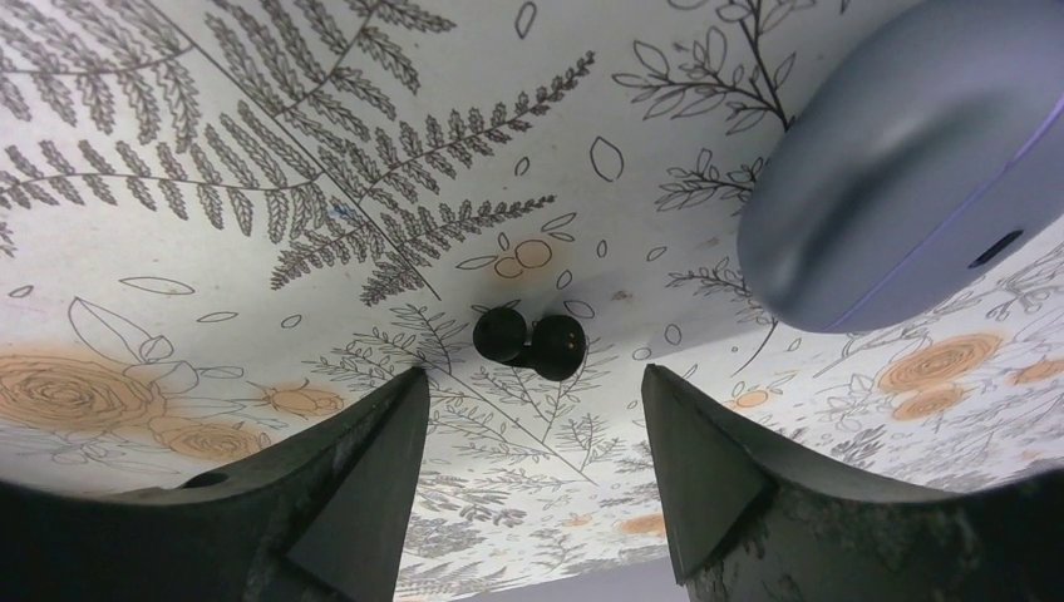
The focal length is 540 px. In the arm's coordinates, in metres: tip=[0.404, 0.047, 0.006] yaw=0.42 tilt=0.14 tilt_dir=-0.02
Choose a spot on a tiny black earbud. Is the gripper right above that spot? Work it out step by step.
Tiny black earbud: at (556, 351)
Where the gripper would land: (532, 362)
Error right in the picture ≈ 0.005 m
Error up in the picture ≈ 0.023 m
Picture right, in the arm's axes = (cos(yaw), sin(yaw)) = (cos(0.42), sin(0.42)) = (0.913, 0.408)
Picture up, in the arm's axes = (-sin(yaw), cos(yaw)) = (-0.408, 0.913)
Move = error right * picture right + error up * picture up = 0.005 * (0.913, 0.408) + 0.023 * (-0.408, 0.913) = (-0.005, 0.023) m
New position = tip + move = (0.404, 0.047) + (-0.005, 0.023) = (0.399, 0.070) m
Length of the move = sqrt((-0.005)^2 + 0.023^2) = 0.024 m
Lined up (within 0.02 m)? 0.024 >= 0.02, so no
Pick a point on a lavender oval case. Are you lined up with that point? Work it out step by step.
Lavender oval case: at (910, 184)
Where the gripper would land: (532, 362)
Error right in the picture ≈ 0.052 m
Error up in the picture ≈ 0.080 m
Picture right, in the arm's axes = (cos(yaw), sin(yaw)) = (cos(0.42), sin(0.42)) = (0.913, 0.408)
Picture up, in the arm's axes = (-sin(yaw), cos(yaw)) = (-0.408, 0.913)
Move = error right * picture right + error up * picture up = 0.052 * (0.913, 0.408) + 0.080 * (-0.408, 0.913) = (0.015, 0.094) m
New position = tip + move = (0.404, 0.047) + (0.015, 0.094) = (0.419, 0.141) m
Length of the move = sqrt(0.015^2 + 0.094^2) = 0.095 m
Lined up (within 0.02 m)? 0.095 >= 0.02, so no
